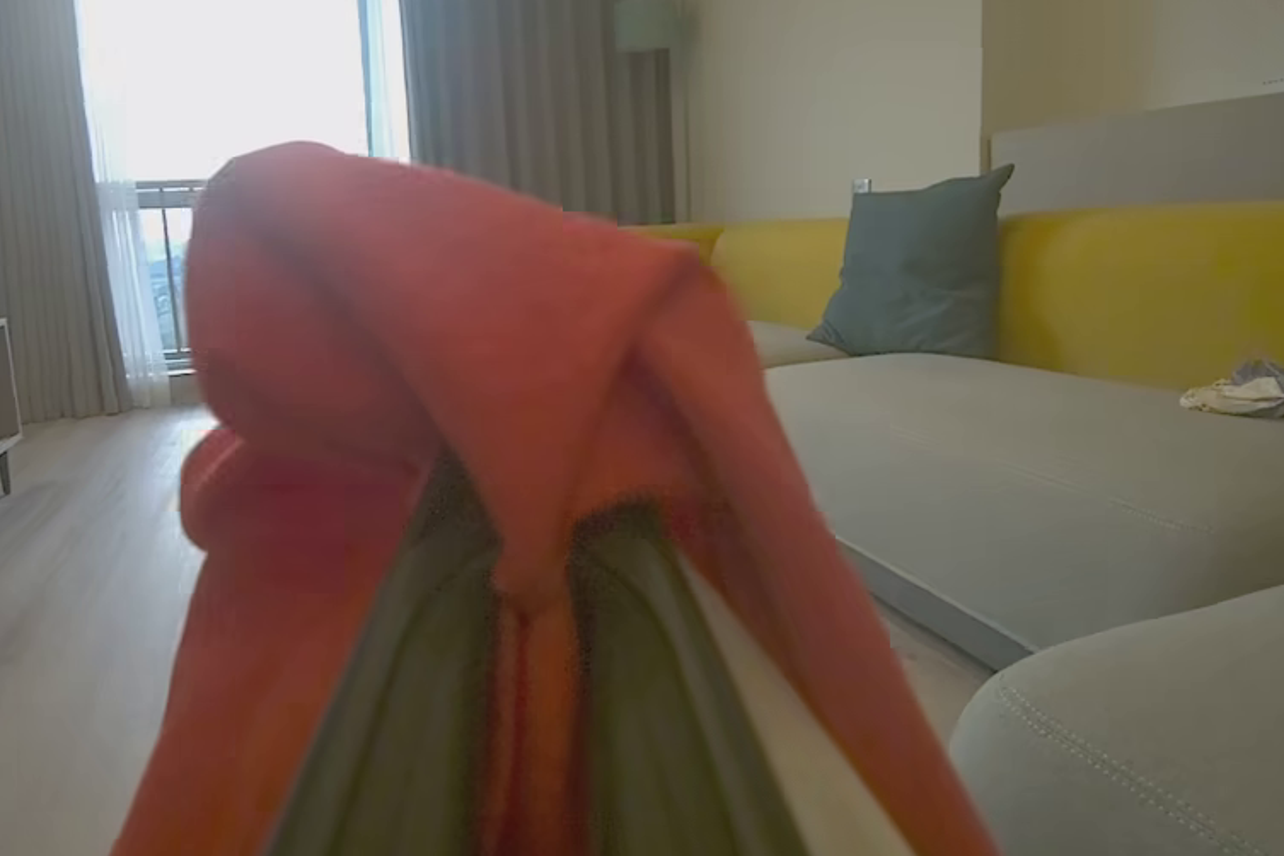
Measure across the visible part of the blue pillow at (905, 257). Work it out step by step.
Actual span ≈ 37.3 cm
Opposite edges: (844, 252), (1000, 267)
Span in pixels = √((1000 - 844)² + (267 - 252)²) = 157 px
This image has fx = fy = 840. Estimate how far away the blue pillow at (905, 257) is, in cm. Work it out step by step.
Distance = focal length · actual span / span in pixels = 840 · 37.3 / 157 = 199.6 cm
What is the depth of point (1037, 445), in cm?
111.2
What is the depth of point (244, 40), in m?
3.44
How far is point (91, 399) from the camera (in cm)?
320.4
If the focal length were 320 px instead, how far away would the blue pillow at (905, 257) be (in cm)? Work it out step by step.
Distance = focal length · actual span / span in pixels = 320 · 37.3 / 157 = 76.0 cm
